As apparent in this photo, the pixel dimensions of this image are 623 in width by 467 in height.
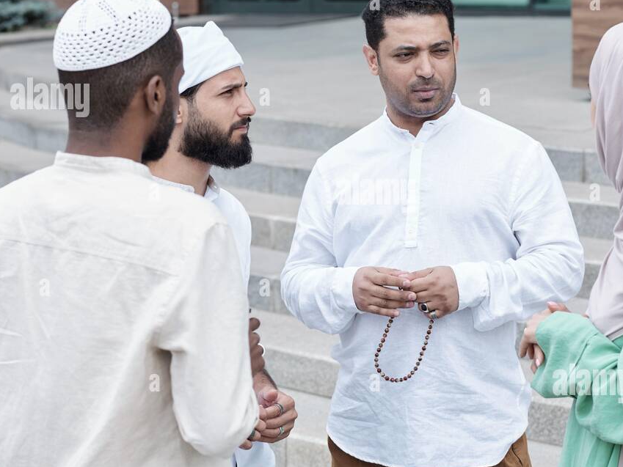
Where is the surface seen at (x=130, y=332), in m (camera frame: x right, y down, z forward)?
(-0.30, 0.17, 2.09)

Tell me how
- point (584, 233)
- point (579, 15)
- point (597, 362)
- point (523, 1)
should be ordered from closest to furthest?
1. point (597, 362)
2. point (584, 233)
3. point (579, 15)
4. point (523, 1)

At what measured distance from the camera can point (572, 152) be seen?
22.0ft

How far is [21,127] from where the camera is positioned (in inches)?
366

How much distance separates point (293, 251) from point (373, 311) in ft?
1.36

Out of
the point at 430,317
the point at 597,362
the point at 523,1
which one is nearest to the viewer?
the point at 597,362

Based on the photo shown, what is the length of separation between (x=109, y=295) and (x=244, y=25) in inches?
498

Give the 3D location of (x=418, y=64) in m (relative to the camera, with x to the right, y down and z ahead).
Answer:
(0.28, -0.44, 3.20)

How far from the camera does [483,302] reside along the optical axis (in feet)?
9.98

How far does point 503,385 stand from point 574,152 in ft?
12.3

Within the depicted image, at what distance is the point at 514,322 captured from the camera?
10.2 ft

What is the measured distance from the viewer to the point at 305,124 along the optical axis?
7868 millimetres

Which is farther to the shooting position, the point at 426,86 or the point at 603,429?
the point at 426,86

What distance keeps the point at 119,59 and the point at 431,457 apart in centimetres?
145

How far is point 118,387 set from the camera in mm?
2088

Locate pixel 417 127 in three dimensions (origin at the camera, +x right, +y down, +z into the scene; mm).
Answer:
(281, -281, 3258)

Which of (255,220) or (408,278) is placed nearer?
(408,278)

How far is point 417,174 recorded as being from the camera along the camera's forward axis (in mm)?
3169

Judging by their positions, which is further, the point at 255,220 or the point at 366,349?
the point at 255,220

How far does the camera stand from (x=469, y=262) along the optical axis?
3084mm

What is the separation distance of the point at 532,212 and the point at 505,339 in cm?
34

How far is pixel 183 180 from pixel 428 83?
685 mm

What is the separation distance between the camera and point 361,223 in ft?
10.5
